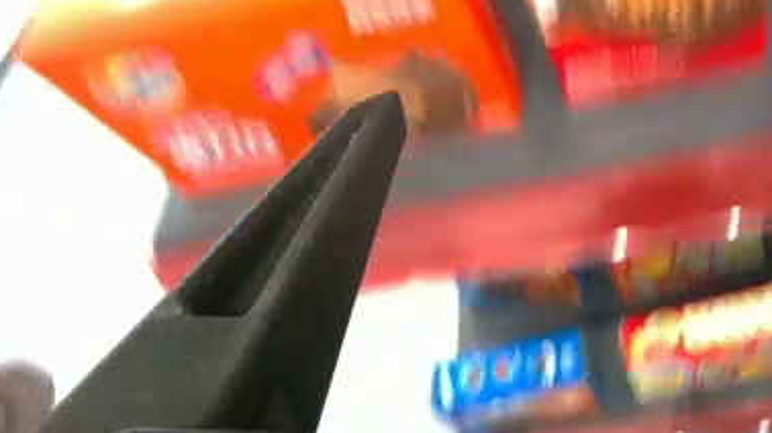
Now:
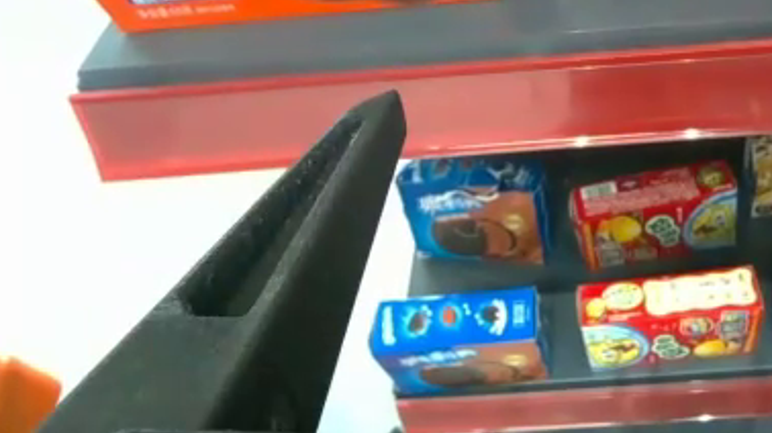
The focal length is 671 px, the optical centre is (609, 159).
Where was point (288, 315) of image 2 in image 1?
on the gripper
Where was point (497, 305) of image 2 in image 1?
[545, 354]
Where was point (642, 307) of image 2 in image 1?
[680, 341]
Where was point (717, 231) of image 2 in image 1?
[745, 257]
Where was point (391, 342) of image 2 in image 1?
[451, 399]
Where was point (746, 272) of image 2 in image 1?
out of view
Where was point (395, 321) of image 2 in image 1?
[453, 380]
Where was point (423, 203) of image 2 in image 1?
hidden
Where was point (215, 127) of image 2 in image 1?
hidden
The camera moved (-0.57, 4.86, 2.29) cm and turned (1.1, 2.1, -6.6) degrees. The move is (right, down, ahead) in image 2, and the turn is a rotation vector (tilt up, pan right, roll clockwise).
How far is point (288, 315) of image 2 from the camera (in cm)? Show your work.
Match in image 1: it moves with the camera, so can't triangulate
Estimated depth ≈ 8.4 cm
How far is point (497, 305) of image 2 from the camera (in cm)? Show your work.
Match in image 1: (545, 354)
Lens distortion: small
With the camera's turn undone = (545, 354) rotated by (-1.1, -2.1, 6.6) degrees = (497, 359)
Shift in y = 359 − 305 = 54 px
Pixels from centre = 359 − 159 = 200 px
Depth = (focal length × move down − pixels from centre × move ahead) / shift = (671 × 4.86 − 200 × 2.29) / 54 = (3261.06 − 458) / 54 = 2803.06 / 54 = 51.9 cm
